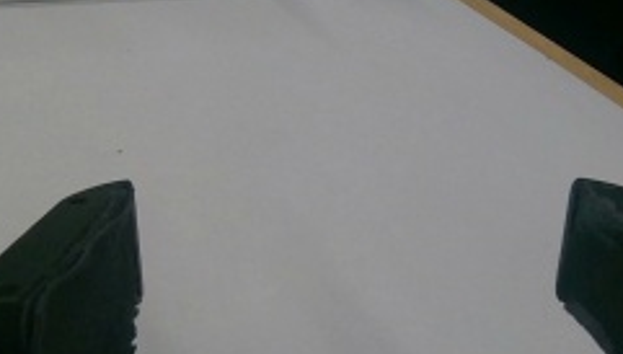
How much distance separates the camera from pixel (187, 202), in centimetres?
21.5 centimetres
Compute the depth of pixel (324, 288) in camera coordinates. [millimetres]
204 millimetres
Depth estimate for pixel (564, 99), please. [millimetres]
385 millimetres
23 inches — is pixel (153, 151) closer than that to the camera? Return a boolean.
true
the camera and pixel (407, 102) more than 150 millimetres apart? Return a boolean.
true
